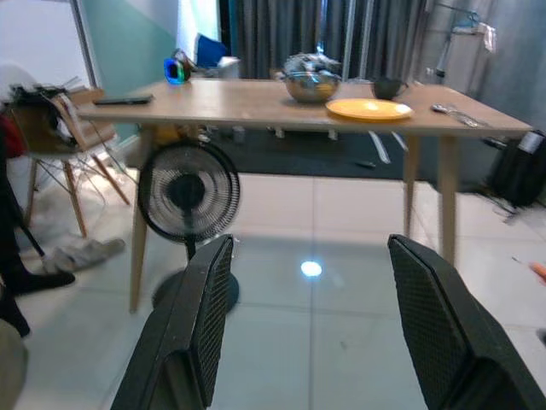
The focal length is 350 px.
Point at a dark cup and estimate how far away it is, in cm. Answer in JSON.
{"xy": [389, 88], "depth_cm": 95.5}
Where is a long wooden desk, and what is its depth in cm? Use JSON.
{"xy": [256, 108], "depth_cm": 92.6}
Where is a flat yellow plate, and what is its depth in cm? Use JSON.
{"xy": [368, 109], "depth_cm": 89.5}
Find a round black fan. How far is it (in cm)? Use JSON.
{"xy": [188, 195], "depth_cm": 101.7}
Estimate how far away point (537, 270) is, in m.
1.432
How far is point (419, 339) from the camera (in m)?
0.084
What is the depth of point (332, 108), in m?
0.865
